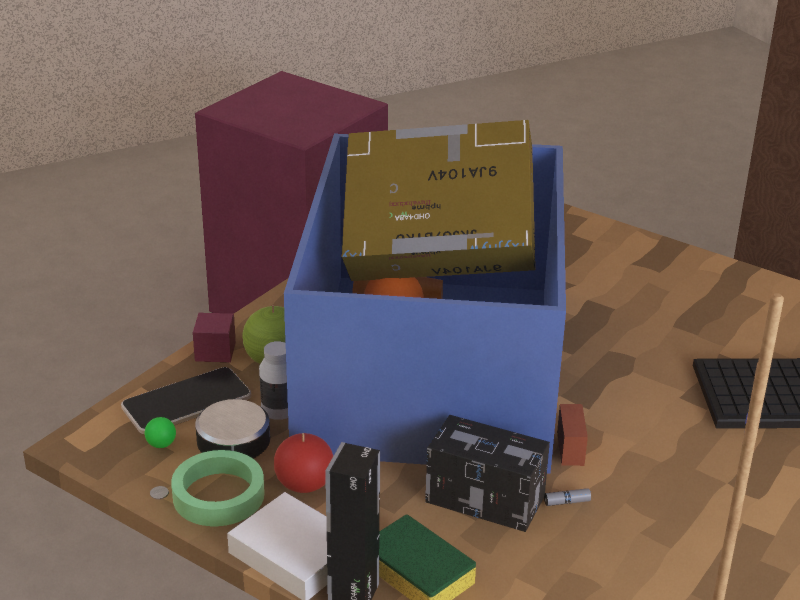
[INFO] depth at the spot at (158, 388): 5 feet
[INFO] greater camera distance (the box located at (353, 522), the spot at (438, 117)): the spot at (438, 117)
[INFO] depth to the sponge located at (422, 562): 4 feet
